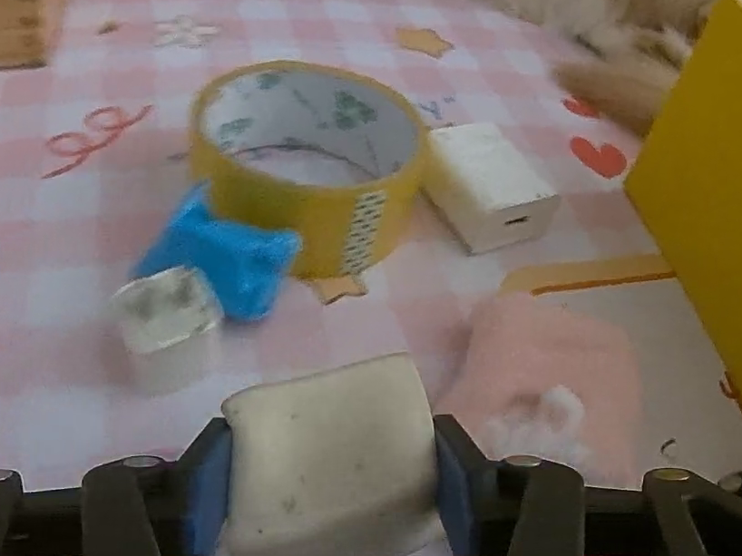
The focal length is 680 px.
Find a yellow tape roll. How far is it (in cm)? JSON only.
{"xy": [267, 122], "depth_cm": 28.2}
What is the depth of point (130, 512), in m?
0.082
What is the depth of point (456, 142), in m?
0.276
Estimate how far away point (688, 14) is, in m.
0.365
